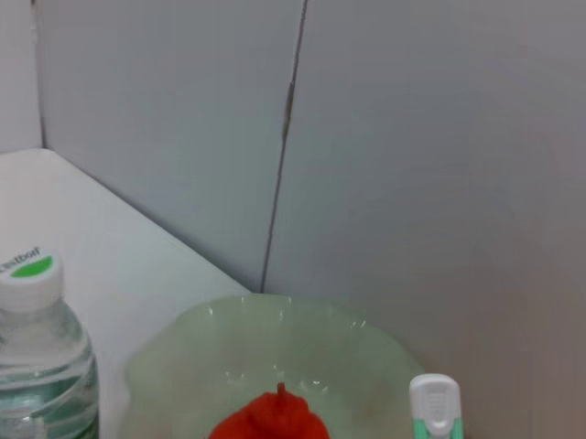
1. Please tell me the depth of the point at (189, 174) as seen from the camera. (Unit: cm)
58.0 cm, roughly.
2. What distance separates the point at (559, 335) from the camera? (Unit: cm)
The depth is 37.1 cm.
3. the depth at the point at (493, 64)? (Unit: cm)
Approximately 35.3 cm.
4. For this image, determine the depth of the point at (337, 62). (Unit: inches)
16.7 in from the camera.
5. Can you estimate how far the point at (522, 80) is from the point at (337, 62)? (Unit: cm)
roughly 13.9 cm
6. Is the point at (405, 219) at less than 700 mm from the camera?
yes
